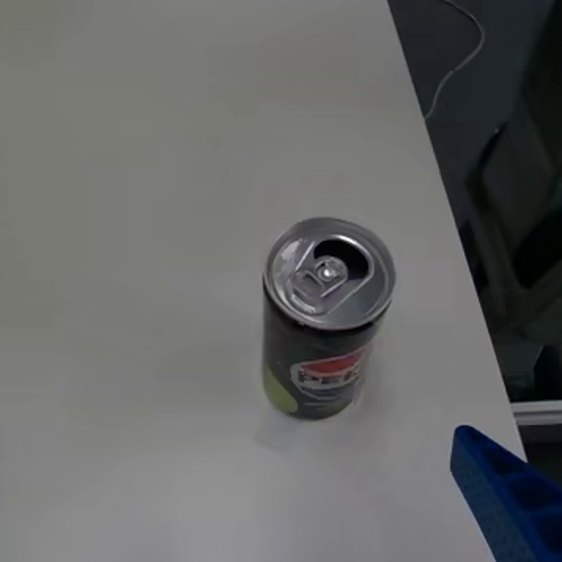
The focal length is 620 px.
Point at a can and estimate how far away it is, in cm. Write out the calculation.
Pixel: (326, 298)
Endpoints: (265, 317), (382, 320)
Size in pixels = √((382 - 265)² + (320 - 317)²) = 117 px
True size ≈ 4.6 cm
Depth = focal length × true size / size in pixels = 620 × 4.6 / 117 = 24.4 cm
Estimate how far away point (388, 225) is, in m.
0.382
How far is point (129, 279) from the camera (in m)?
0.370
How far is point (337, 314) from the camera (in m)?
0.236
